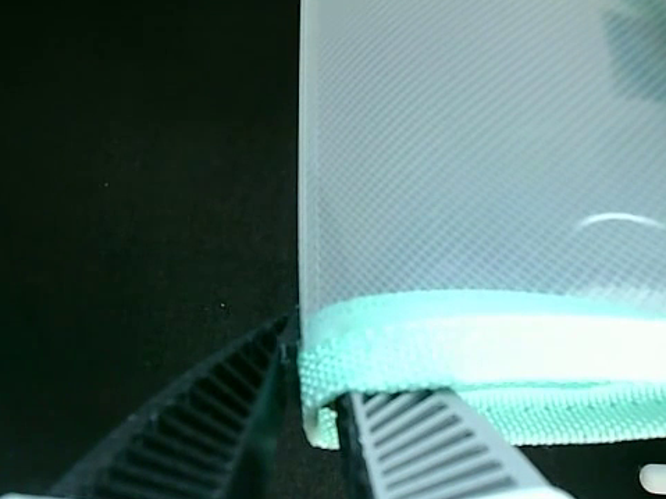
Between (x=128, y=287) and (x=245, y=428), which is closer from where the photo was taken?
(x=245, y=428)

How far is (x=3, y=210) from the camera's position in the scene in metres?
0.259

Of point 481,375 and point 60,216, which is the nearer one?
point 481,375

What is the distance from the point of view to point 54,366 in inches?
10.53

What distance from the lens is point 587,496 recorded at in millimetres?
248

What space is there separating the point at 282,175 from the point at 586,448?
0.160 metres

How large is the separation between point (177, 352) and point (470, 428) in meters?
0.186

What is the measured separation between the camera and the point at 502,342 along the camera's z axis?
4.27 inches

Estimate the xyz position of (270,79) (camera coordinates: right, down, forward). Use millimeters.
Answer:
(-24, -64, 239)

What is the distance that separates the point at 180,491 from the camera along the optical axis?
8.8 cm

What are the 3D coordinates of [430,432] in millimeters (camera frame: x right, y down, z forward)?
(15, 28, 96)

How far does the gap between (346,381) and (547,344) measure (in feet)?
0.117

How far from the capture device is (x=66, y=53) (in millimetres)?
246

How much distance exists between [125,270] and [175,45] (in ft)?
0.296

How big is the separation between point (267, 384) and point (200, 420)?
0.016m

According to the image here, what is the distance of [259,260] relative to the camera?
0.250 m

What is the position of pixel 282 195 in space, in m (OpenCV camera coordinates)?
(-0.019, -0.021, 0.245)

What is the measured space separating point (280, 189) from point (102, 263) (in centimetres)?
7.9

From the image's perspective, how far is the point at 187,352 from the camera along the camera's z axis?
260mm

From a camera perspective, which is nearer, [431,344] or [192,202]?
[431,344]

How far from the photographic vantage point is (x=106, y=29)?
24.3 cm
